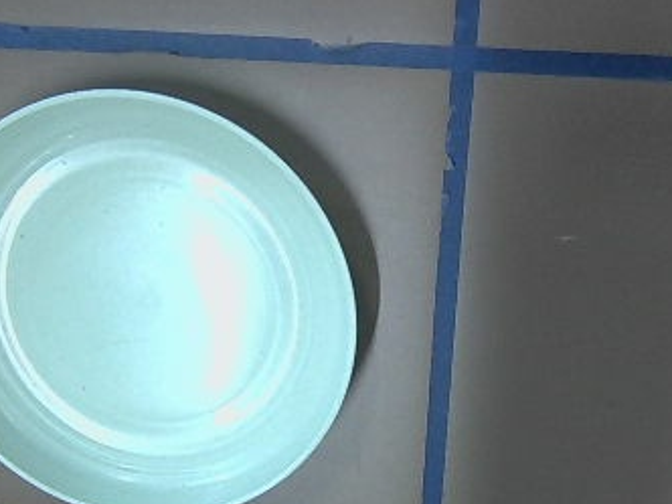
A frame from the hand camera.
Judging from the image, how far is the pale green plate @ (136, 304) from pixel (563, 158)? (in centimetres)
20.3
In this picture, how far from the camera is pixel (670, 227)? (in centimetres)
40.3
Please determine how far apart pixel (598, 142) and pixel (195, 9) are. (in centimetres)
17.8
dist pixel (670, 227) to pixel (312, 136)? (in centimetres)
15.9
How far off is pixel (183, 130) from pixel (104, 468)? (in centimetres)
16.9
Estimate depth: pixel (598, 142). (in centimetres)
39.9
What distance is the pale green plate @ (136, 304) from the camera at? (in centimetres)
44.1
